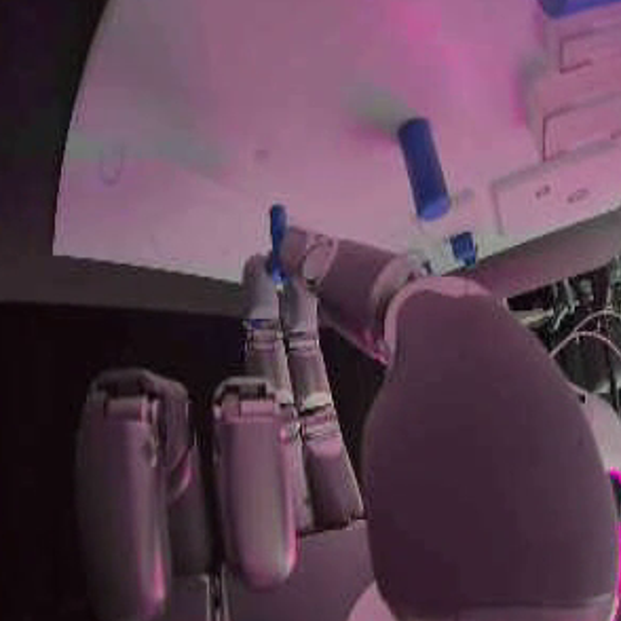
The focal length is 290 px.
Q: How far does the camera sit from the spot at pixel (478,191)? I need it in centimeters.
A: 18.5 centimeters
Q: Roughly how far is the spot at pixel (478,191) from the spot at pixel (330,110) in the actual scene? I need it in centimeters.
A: 13.4 centimeters
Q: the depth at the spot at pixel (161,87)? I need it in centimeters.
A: 9.2 centimeters
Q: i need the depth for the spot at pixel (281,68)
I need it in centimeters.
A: 9.8 centimeters
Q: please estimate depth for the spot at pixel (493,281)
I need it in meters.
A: 0.426 meters
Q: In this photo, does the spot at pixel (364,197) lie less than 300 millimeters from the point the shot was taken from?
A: yes
